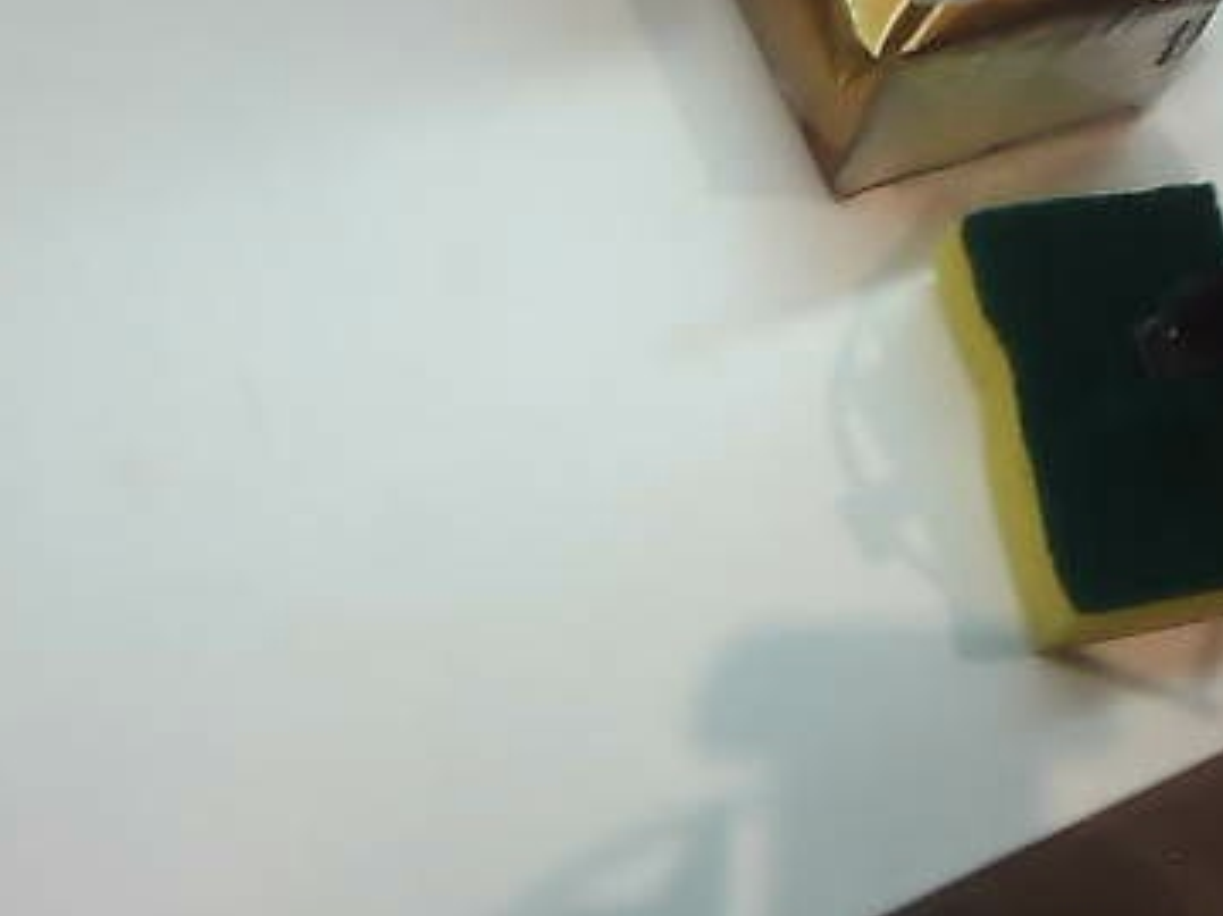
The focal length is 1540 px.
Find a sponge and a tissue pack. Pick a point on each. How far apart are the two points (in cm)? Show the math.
Sponge: pixel (1156, 502), depth ≈ 35.5 cm
Tissue pack: pixel (928, 42), depth ≈ 35.3 cm
Difference across the image ≈ 11.7 cm
Depth difference = 35.5 - 35.3 = 0.2 cm
Distance = √(difference across the image² + depth difference²) = √(11.7² + 0.2²) = 11.7 cm
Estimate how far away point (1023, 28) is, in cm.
36.2
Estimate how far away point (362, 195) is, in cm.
37.2
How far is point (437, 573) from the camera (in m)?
0.34
